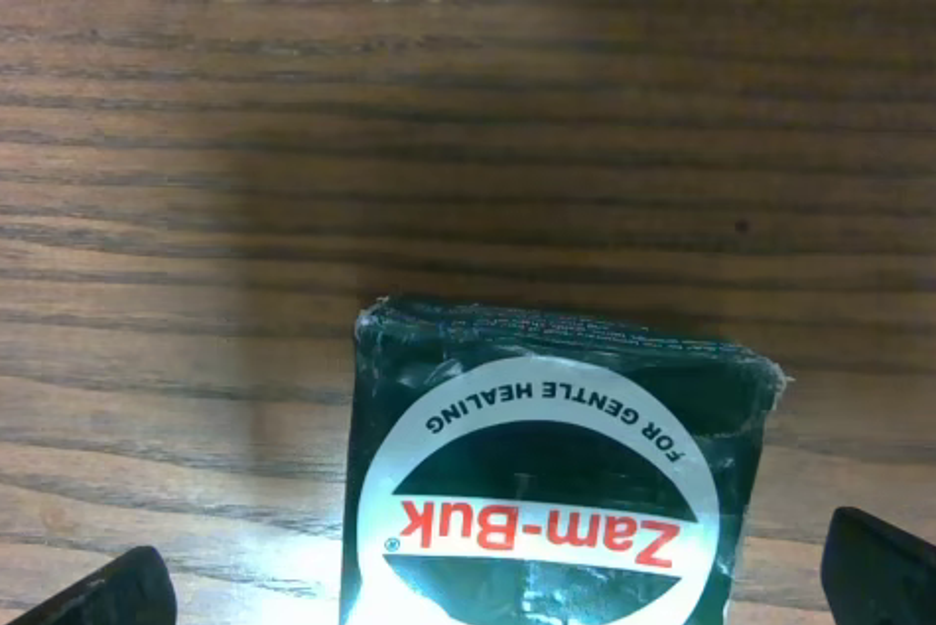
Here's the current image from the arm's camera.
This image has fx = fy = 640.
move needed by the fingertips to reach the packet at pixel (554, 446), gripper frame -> 0.012 m to the right, 0.019 m up and 0.009 m forward, gripper frame.
